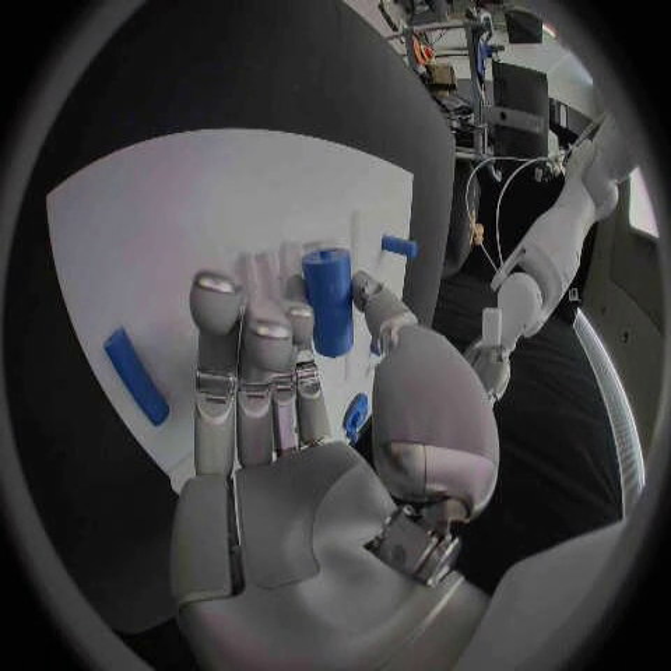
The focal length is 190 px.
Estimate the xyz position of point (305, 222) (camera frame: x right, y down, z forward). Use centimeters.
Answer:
(-1.9, -7.0, 13.8)

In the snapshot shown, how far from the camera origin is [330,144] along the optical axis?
127 millimetres

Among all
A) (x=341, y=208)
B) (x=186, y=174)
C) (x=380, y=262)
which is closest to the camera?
(x=186, y=174)

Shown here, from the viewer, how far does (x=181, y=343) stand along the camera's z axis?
9.8 cm

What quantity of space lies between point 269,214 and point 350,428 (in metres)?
0.280

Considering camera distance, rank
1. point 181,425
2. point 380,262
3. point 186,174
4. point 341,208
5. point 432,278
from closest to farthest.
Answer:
point 186,174, point 181,425, point 341,208, point 380,262, point 432,278

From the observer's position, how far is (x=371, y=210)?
0.189 meters

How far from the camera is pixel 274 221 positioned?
0.120 m

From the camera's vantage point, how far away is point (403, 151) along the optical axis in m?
0.210

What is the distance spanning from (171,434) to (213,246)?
0.369 feet

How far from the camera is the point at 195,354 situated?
4.23 inches

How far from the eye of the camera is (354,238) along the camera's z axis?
0.183 meters

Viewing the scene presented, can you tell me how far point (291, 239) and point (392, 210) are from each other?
0.159 m

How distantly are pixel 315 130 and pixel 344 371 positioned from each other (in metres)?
0.219

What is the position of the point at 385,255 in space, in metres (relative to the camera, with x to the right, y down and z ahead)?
(0.074, -0.085, 0.237)

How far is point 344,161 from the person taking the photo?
0.469ft

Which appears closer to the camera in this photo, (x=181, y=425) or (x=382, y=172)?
(x=181, y=425)

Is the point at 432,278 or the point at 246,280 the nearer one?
the point at 246,280

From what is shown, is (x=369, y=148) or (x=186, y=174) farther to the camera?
(x=369, y=148)

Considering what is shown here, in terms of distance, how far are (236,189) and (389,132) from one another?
0.203 metres

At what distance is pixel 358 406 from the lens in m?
0.297

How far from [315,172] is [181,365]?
0.490 feet

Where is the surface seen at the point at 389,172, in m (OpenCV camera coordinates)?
(0.073, -0.160, 0.193)
